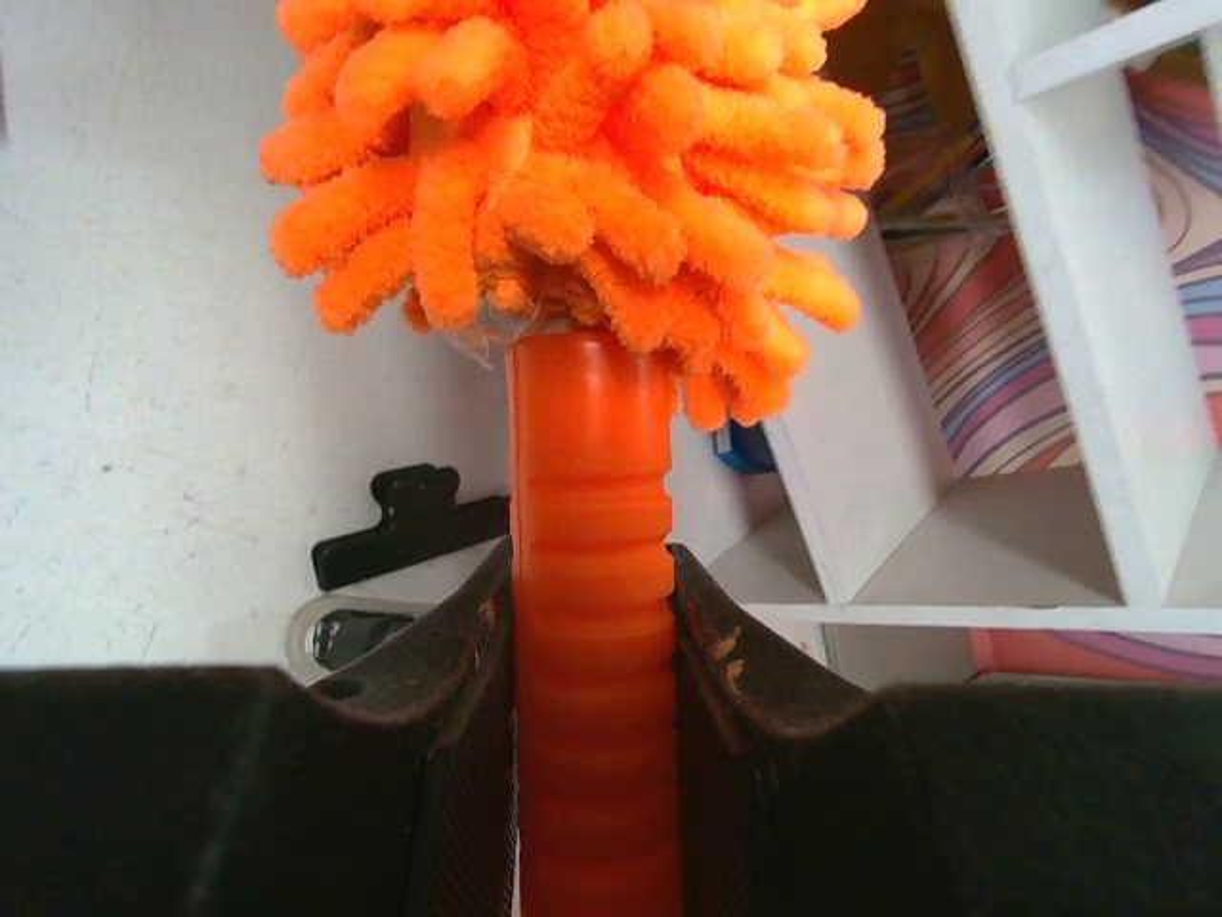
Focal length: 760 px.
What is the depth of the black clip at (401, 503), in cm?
34.0
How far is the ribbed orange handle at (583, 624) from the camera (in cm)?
10.6
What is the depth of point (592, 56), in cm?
8.1
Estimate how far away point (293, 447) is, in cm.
31.9
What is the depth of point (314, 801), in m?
0.04
